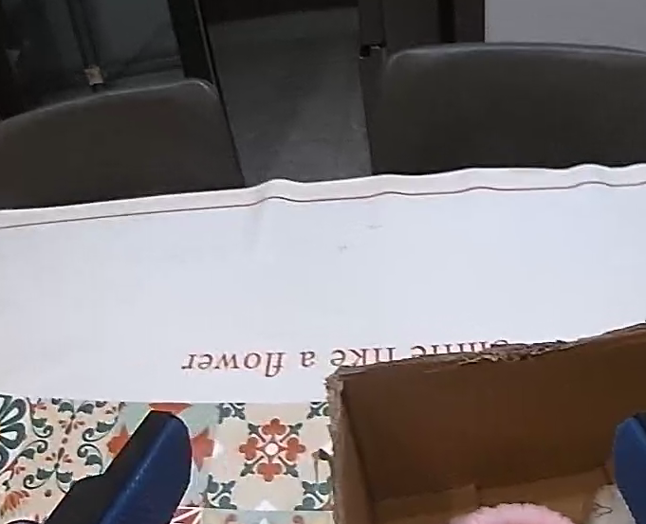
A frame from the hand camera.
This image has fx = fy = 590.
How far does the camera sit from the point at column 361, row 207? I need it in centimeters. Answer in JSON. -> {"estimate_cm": 62.5}
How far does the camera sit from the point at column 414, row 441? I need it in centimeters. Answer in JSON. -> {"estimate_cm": 31.1}
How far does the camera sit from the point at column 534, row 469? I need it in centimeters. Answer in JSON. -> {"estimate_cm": 33.9}
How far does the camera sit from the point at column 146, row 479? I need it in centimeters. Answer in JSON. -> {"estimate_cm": 10.0}
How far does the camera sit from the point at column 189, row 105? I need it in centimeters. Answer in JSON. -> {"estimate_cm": 68.0}
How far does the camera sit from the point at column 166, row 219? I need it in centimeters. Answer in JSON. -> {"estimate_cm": 66.4}
